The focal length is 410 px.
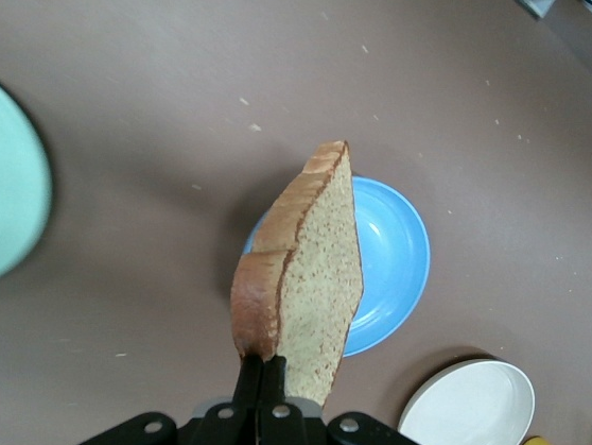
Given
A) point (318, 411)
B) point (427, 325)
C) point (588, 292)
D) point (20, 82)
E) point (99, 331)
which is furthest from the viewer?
point (588, 292)

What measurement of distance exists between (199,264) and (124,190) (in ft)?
0.331

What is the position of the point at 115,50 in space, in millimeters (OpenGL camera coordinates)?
(-149, 142, -334)

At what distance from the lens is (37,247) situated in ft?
1.200

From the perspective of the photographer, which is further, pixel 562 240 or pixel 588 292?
pixel 588 292

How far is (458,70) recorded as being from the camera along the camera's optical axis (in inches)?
16.14

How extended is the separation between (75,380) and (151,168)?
9.34 inches

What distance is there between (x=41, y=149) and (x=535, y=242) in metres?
0.536

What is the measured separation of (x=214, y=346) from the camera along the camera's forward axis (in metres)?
0.442

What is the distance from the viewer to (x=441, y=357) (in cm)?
52.3

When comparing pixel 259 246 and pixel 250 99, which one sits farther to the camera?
pixel 250 99

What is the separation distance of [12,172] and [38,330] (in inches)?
6.16

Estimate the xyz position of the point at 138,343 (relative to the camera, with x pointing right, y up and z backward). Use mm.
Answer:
(-163, -125, -420)

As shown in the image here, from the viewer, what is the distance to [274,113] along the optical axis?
15.00 inches

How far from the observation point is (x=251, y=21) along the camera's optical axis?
1.157 ft

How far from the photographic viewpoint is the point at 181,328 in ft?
1.399

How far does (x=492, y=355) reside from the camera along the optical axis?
0.544 meters

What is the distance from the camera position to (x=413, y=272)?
44.8 cm

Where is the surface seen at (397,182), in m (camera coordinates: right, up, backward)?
(0.106, 0.042, -0.431)

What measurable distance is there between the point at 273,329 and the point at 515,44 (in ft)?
1.356

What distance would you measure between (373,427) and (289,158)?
1.025 feet

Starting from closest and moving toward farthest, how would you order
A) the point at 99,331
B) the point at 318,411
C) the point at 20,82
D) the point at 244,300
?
the point at 318,411 < the point at 244,300 < the point at 20,82 < the point at 99,331

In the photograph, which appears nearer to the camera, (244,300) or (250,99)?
(244,300)
